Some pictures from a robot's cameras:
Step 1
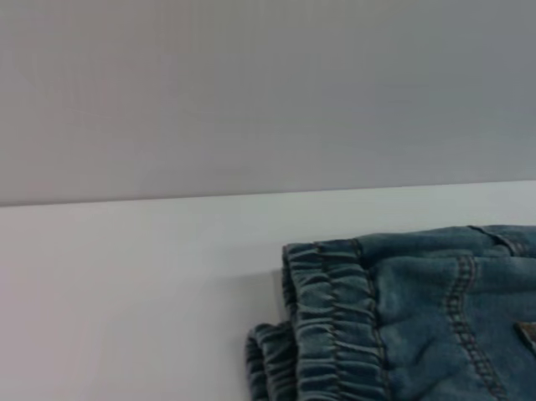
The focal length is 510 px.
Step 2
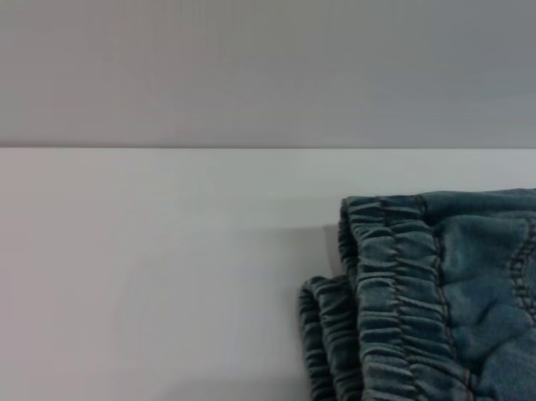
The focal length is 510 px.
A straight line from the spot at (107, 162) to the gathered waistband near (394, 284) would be 20 centimetres long.
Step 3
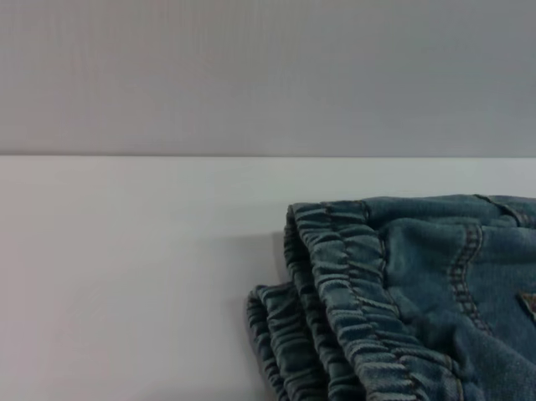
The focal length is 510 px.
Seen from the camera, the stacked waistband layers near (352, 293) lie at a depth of 22 centimetres.
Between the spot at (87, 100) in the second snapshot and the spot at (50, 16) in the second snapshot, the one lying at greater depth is the spot at (87, 100) in the second snapshot.
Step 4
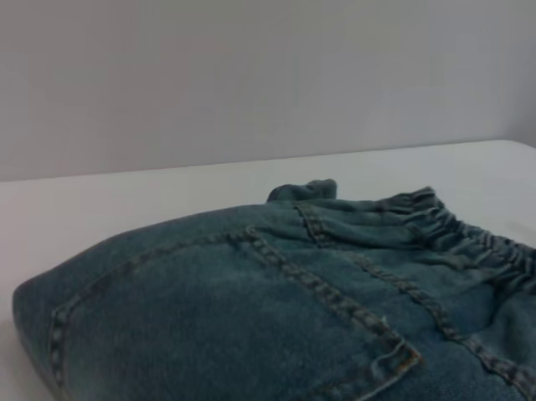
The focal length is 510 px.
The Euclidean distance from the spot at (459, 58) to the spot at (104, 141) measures 42 centimetres.
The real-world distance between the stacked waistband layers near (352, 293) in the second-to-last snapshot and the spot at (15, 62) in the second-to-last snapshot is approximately 22 centimetres.
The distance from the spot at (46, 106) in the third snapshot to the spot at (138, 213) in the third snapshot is 9 centimetres.
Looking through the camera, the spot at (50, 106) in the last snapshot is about 38 centimetres away.
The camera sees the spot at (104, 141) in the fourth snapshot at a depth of 42 centimetres.
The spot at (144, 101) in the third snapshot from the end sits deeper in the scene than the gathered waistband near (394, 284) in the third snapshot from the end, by 9 centimetres.
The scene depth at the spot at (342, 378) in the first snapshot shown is 22 centimetres.
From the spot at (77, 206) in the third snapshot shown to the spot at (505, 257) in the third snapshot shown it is 24 centimetres.
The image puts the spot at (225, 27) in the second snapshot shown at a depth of 29 centimetres.
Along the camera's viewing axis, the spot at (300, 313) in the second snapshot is 26 centimetres out.
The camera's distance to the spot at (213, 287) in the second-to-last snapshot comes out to 27 centimetres.
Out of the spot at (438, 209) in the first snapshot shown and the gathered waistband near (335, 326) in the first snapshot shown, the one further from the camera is the spot at (438, 209) in the first snapshot shown.
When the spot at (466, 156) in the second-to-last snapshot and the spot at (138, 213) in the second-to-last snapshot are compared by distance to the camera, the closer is the spot at (138, 213) in the second-to-last snapshot.
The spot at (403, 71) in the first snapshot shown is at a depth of 32 centimetres.
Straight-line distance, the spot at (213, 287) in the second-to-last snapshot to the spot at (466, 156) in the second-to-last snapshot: 23 centimetres.
